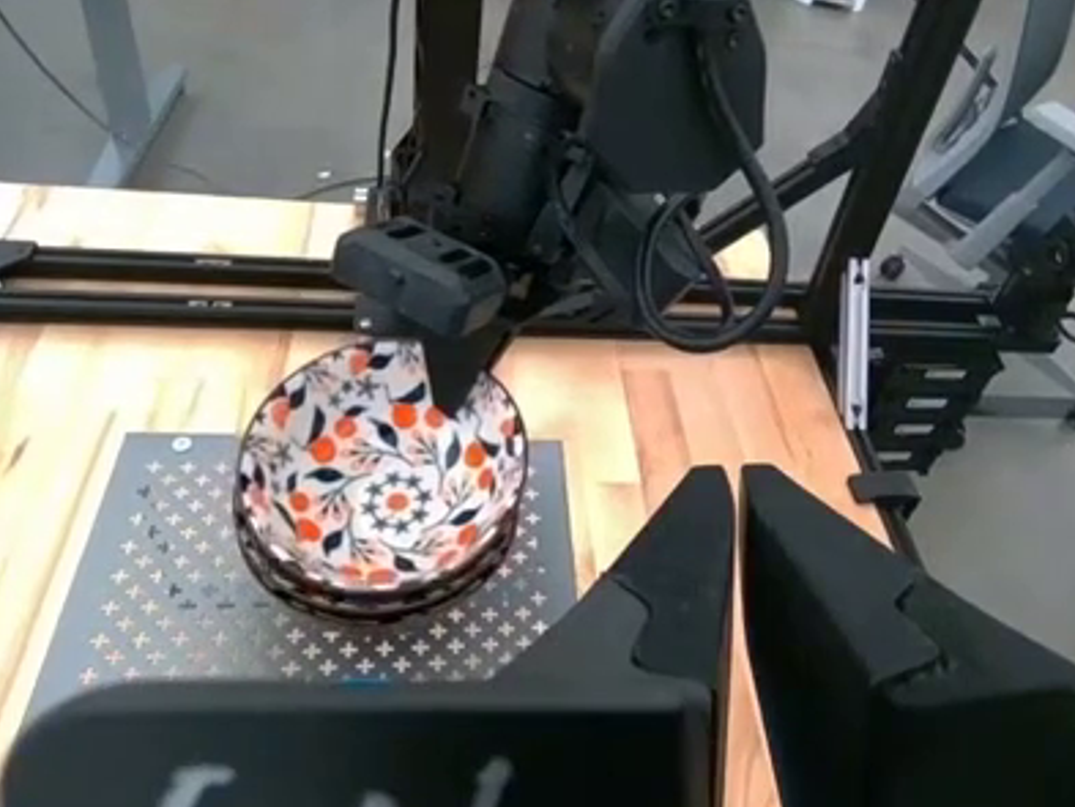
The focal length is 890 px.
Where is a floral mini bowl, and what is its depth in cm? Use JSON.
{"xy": [381, 482], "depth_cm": 42.5}
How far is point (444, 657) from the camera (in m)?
0.410
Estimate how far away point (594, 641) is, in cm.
6.4
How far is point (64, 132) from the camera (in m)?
2.329
